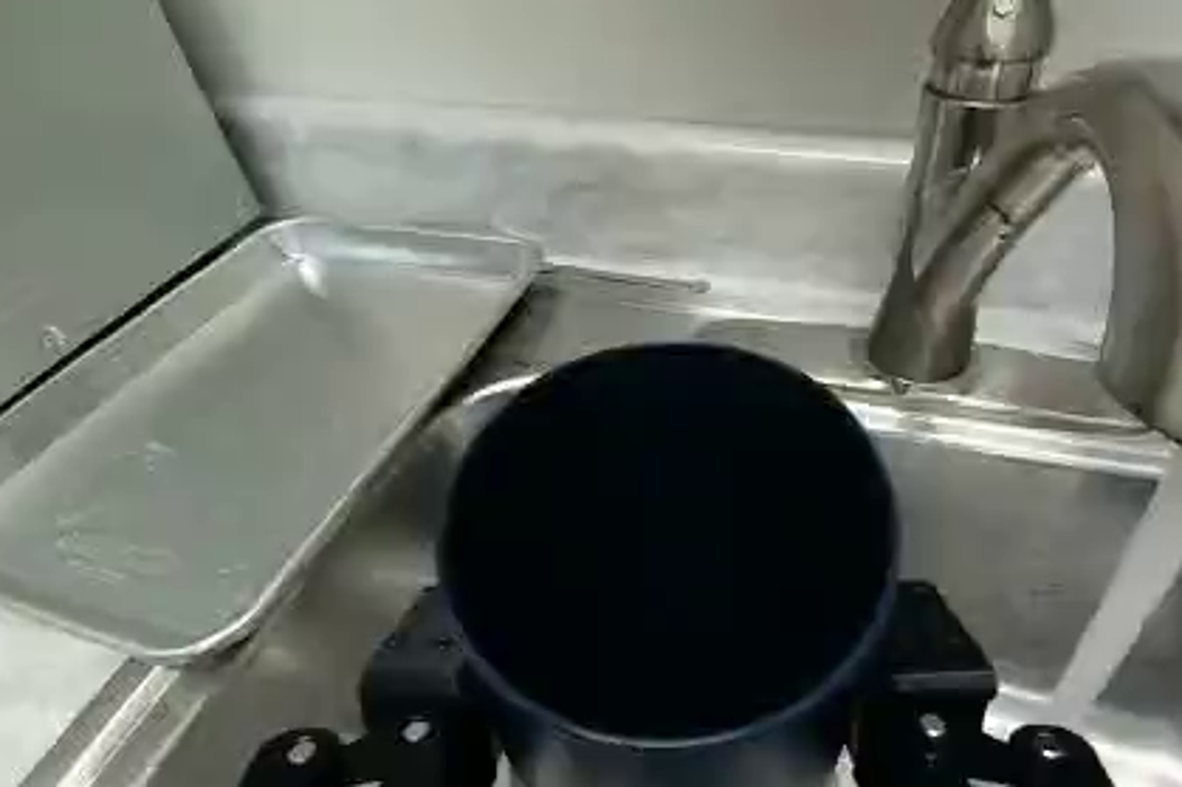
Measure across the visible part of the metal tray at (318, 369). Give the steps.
True size ≈ 32.8 cm
Edges: (20, 604), (488, 237)
Size in pixels = √((488 − 20)² + (604 − 237)²) = 595 px
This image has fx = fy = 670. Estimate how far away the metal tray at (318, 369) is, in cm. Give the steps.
Depth = focal length × true size ÷ size in pixels = 670 × 32.8 ÷ 595 = 36.9 cm
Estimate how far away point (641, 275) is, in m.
0.48
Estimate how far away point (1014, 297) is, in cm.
42.0
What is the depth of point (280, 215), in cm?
53.9
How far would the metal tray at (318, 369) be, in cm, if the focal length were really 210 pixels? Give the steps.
Depth = focal length × true size ÷ size in pixels = 210 × 32.8 ÷ 595 = 11.6 cm
